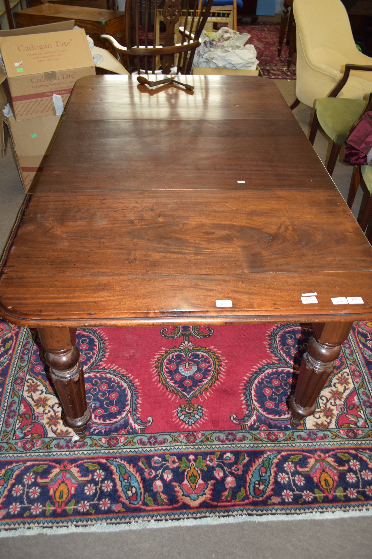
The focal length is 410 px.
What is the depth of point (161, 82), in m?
1.864
